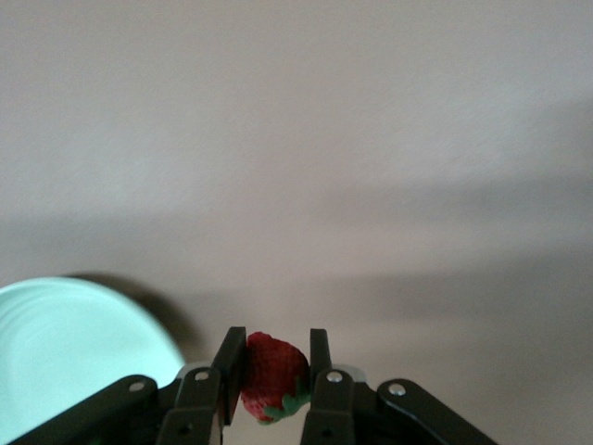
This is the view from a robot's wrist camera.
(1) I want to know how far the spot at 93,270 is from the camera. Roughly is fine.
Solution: 28 centimetres
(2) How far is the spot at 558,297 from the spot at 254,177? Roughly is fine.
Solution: 26 centimetres
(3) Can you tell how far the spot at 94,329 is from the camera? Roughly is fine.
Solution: 28 centimetres
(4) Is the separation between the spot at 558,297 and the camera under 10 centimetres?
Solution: no
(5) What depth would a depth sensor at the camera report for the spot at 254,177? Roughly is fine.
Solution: 28 centimetres
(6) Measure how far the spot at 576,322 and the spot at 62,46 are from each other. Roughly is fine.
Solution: 45 centimetres
